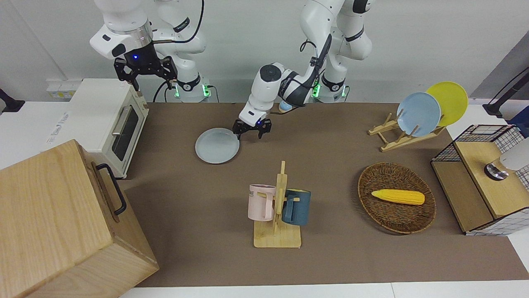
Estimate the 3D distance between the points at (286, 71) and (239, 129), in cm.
29.9
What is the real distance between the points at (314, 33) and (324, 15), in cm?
6.0
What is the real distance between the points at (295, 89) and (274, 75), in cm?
9.8
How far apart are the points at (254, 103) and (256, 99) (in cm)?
1.9
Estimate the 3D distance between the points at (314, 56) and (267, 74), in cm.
17.9
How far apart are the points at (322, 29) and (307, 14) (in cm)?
6.6
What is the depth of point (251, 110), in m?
0.880
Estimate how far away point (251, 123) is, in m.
0.867
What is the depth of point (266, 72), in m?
0.792
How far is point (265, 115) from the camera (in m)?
0.898
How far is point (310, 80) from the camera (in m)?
0.848
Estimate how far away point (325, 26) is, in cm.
81.1
